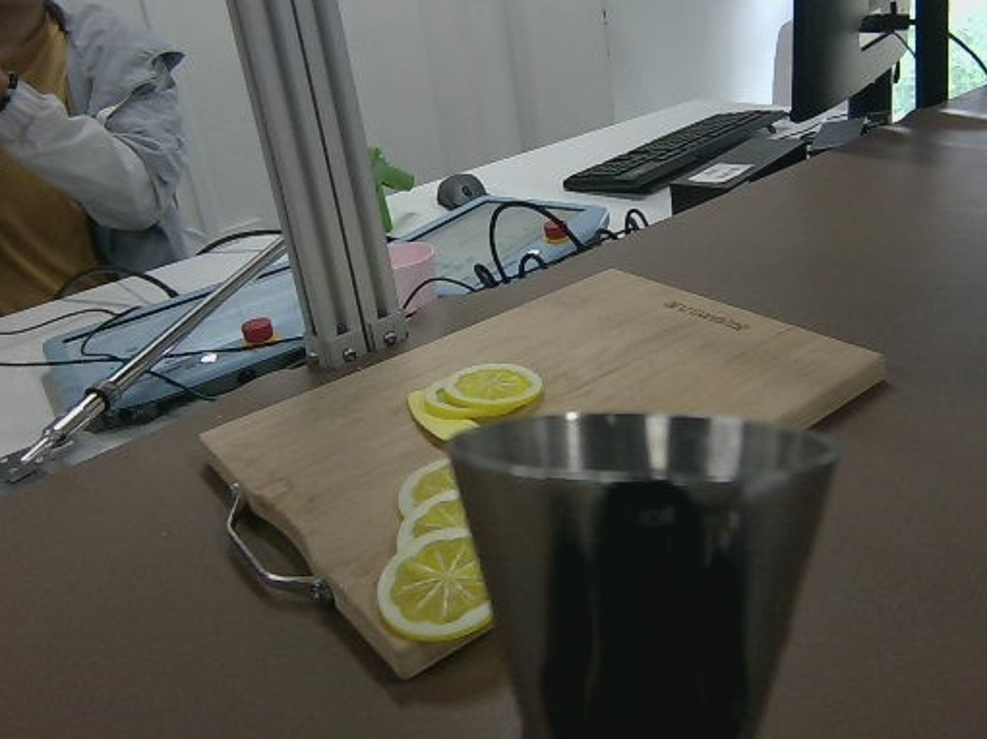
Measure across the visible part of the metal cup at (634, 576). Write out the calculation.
Physical span ≈ 4.7 cm
Edges: (486, 576), (798, 576)
Span in pixels = 798 − 486 = 312 px
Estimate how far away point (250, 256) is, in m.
1.212
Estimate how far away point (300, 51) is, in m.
0.552
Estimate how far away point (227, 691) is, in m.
0.358
